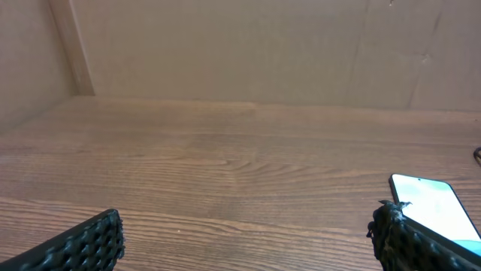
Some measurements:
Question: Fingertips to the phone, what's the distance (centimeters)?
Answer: 32.5 cm

